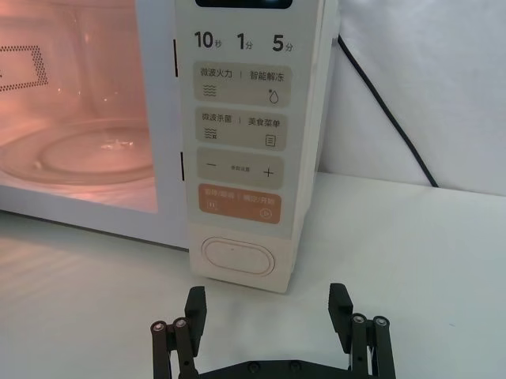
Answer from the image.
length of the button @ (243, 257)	0.06 m
